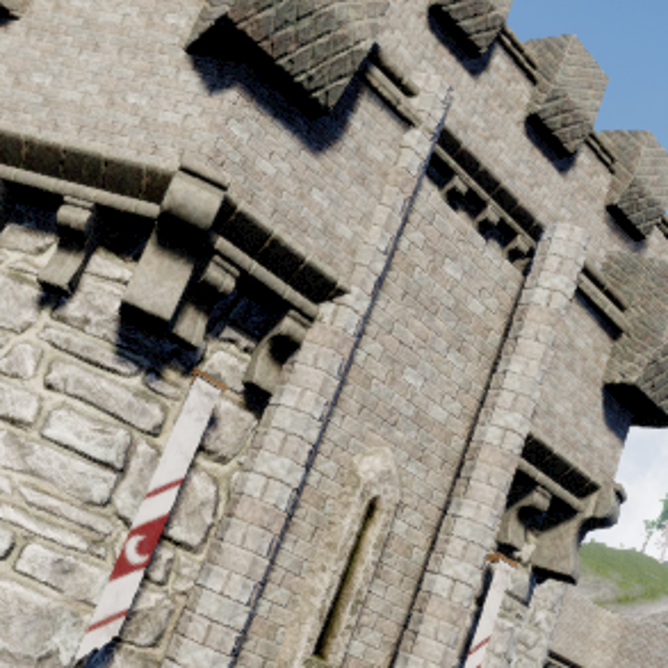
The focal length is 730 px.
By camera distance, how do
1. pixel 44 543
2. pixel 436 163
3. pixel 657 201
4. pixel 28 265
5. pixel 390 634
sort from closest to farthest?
1. pixel 44 543
2. pixel 28 265
3. pixel 390 634
4. pixel 436 163
5. pixel 657 201

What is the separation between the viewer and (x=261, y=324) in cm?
774

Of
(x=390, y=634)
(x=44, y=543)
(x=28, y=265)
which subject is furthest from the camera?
(x=390, y=634)

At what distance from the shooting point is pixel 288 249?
24.2 feet

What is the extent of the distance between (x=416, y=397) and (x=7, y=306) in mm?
4806

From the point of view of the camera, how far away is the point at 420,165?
859 cm

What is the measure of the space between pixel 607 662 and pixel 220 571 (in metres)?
28.7

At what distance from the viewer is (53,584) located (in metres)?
5.96

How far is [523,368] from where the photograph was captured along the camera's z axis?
9.67 m

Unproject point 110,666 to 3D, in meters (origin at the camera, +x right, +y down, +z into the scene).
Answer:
(-2.07, 3.12, 6.22)

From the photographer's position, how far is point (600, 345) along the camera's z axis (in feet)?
35.5

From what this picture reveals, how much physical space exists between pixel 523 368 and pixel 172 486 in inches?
196

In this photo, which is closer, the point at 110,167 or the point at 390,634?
the point at 110,167

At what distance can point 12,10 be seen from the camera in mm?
7671

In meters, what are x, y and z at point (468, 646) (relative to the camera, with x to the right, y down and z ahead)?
(1.71, 4.06, 9.38)

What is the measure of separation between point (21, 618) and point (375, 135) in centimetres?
603

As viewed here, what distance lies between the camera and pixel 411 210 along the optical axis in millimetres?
9246

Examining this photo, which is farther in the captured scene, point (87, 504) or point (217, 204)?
point (217, 204)

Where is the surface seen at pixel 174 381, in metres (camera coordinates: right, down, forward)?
(-1.57, 0.48, 6.99)

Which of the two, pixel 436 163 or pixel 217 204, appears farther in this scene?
pixel 436 163

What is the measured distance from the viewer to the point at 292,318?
24.8 feet

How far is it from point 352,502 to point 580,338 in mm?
4180

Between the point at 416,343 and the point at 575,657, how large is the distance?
25925 mm
